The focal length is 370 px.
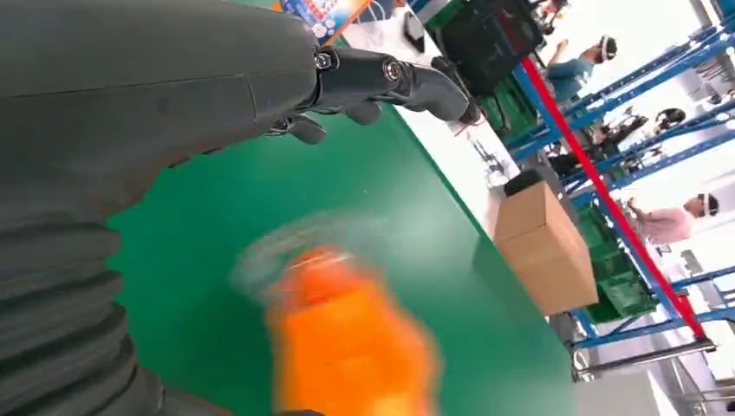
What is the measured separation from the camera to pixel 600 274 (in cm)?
238.3

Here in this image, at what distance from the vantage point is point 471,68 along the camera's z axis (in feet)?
5.659

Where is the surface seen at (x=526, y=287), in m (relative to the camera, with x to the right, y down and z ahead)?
(0.321, 0.161, 0.774)

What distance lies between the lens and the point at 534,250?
737 millimetres

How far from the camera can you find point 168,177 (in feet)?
1.055

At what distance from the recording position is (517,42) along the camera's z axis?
1742 mm

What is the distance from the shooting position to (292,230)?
1.296ft

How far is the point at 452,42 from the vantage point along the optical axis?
169.3cm

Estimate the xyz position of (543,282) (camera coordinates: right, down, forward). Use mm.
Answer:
(351, 149, 759)

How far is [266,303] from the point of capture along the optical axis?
0.335m

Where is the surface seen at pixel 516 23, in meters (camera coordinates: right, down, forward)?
(0.673, -0.877, 1.729)

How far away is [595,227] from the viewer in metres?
2.315
